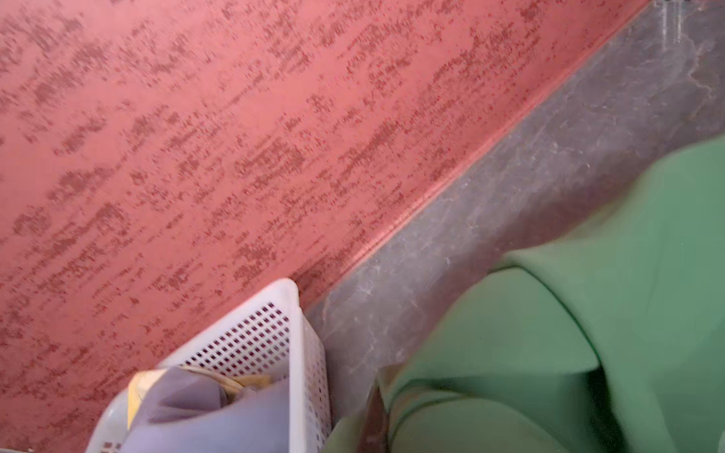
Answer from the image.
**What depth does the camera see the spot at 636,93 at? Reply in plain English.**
16 inches from the camera.

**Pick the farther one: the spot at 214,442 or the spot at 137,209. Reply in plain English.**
Probably the spot at 137,209.

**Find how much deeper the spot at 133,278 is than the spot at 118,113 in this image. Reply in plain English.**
4 inches more distance.

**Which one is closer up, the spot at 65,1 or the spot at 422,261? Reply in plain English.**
Should be the spot at 65,1.

